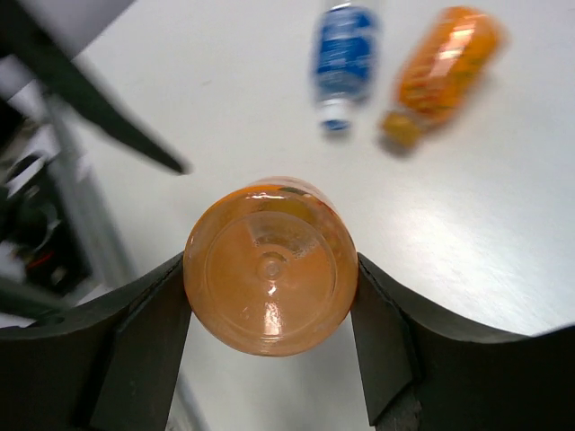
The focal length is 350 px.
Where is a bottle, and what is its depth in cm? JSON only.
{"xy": [270, 256], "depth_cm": 12.5}
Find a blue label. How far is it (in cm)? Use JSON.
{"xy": [348, 26], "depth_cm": 33.9}
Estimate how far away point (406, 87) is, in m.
0.310
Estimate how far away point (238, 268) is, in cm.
12.6
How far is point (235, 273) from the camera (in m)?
0.126
